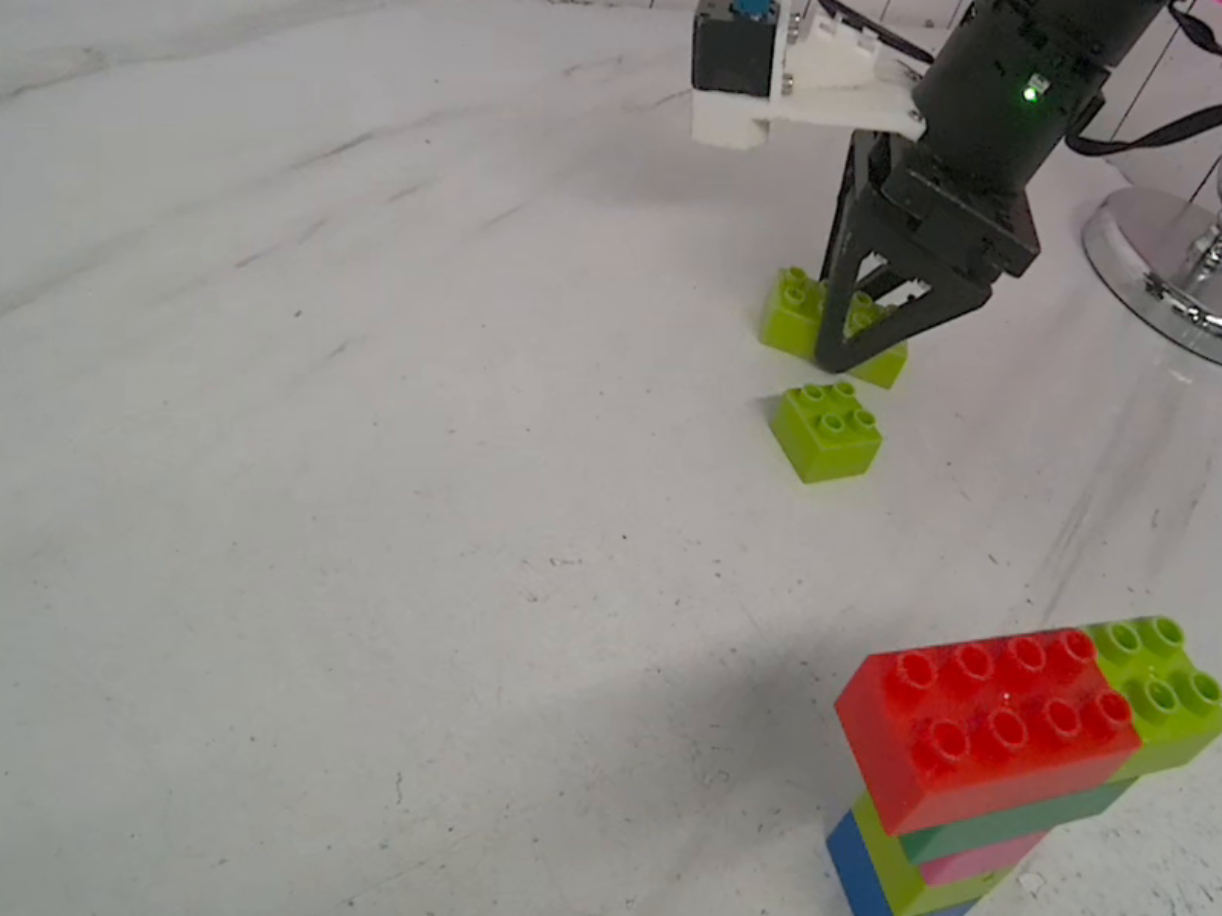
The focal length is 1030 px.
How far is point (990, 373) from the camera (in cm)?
49.5
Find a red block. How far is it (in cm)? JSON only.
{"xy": [988, 724], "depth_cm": 22.9}
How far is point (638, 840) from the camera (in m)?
0.28
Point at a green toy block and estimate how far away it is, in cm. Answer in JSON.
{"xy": [826, 432], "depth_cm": 38.9}
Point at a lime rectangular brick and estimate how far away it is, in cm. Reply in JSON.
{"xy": [1172, 693], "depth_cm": 25.5}
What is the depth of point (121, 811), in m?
0.24
